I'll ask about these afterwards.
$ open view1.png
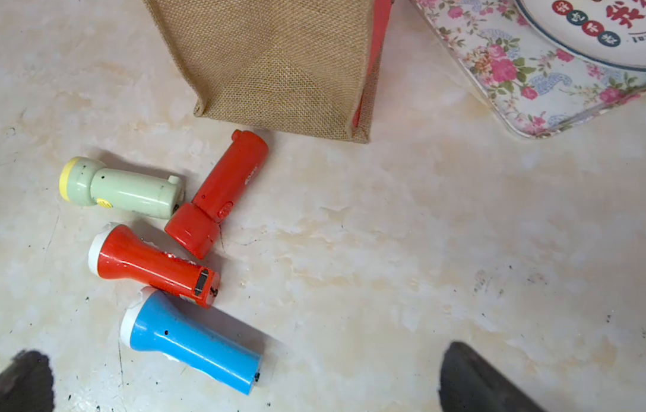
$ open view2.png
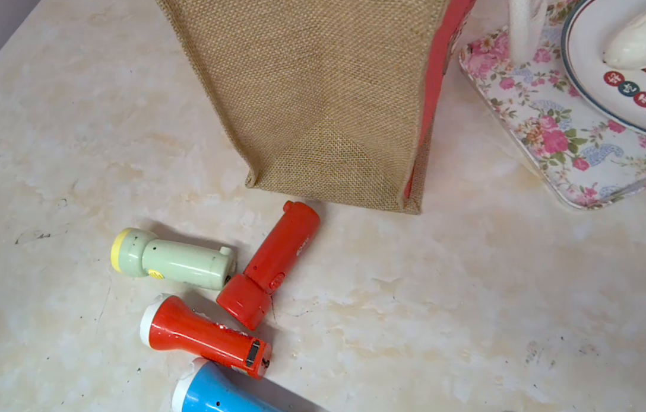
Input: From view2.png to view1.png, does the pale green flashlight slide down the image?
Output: no
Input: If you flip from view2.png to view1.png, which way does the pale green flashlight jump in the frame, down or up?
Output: up
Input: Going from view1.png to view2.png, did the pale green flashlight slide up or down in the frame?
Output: down
